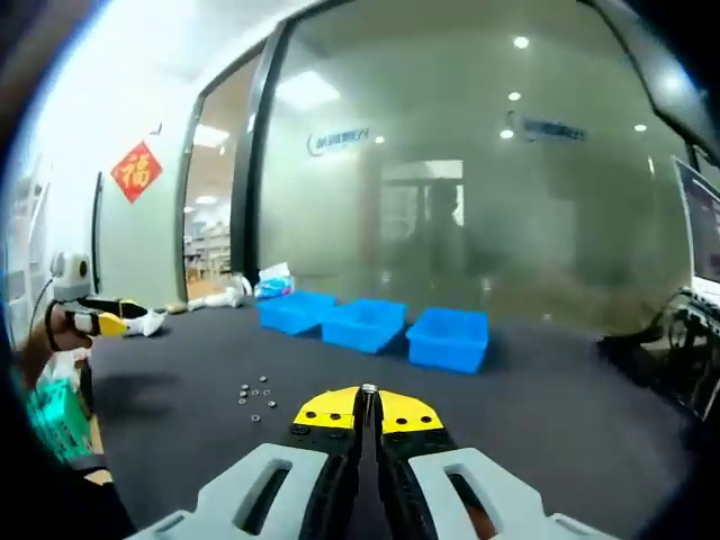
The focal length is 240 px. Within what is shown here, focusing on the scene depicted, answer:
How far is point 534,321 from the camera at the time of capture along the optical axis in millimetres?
510

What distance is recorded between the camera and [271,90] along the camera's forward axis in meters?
0.788

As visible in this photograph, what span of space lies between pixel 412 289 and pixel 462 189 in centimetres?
30.4

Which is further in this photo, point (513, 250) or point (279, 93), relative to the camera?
point (279, 93)

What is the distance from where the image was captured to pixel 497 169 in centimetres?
50.1

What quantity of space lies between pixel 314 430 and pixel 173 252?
73.52 inches

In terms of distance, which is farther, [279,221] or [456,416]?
[279,221]

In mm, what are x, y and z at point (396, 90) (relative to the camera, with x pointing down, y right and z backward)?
(-585, 80, -572)

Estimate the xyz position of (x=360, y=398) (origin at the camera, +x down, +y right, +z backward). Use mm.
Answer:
(56, -5, -100)

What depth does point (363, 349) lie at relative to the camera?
0.394 m

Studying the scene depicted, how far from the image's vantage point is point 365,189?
2.201 ft

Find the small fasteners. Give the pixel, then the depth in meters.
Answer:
(255, 393), 0.252 meters

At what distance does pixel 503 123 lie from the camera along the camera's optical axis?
1.525 feet

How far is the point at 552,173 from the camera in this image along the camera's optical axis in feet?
1.419

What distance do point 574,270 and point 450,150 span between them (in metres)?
0.455

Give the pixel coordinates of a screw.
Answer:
[366, 388]

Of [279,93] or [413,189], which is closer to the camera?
[413,189]

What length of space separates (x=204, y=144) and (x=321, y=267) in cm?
145.8

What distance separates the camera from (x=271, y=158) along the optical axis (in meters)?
0.826
